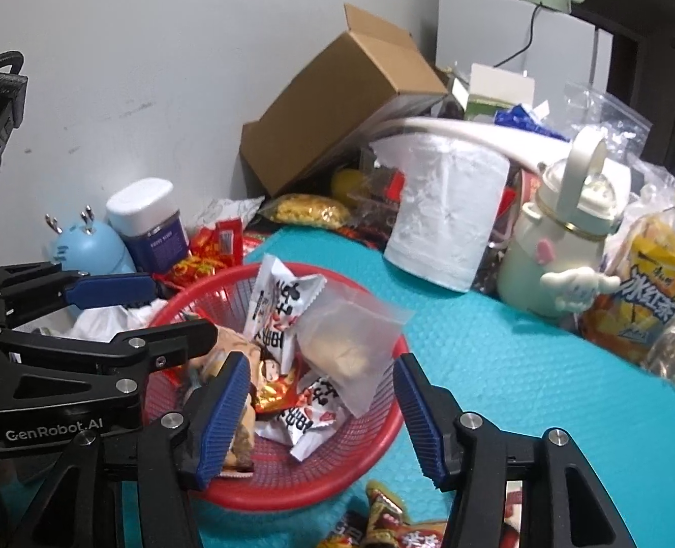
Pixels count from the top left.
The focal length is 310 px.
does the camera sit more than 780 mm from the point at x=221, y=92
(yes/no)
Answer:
no
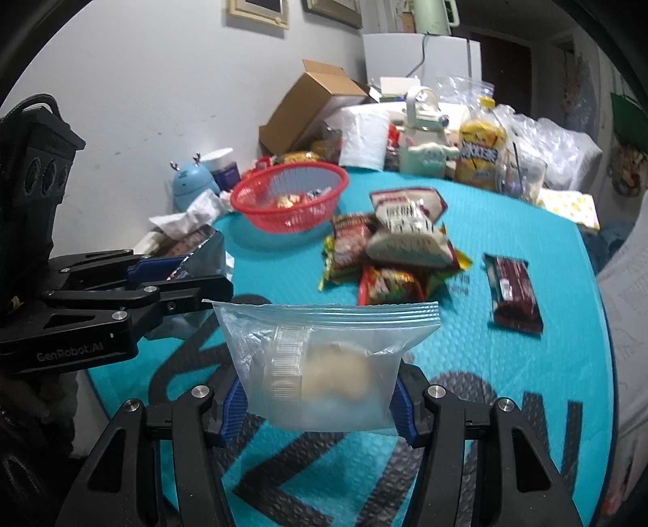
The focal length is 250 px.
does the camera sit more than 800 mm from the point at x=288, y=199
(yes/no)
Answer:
no
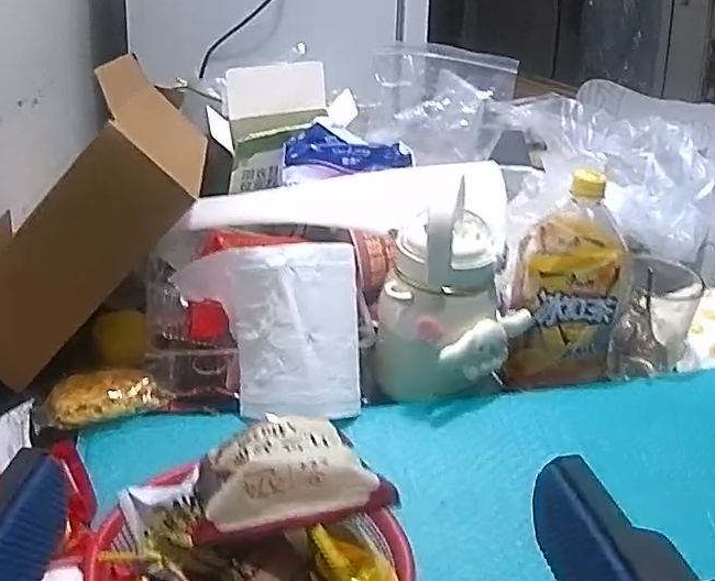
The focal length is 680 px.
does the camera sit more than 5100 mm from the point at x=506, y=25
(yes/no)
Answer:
no
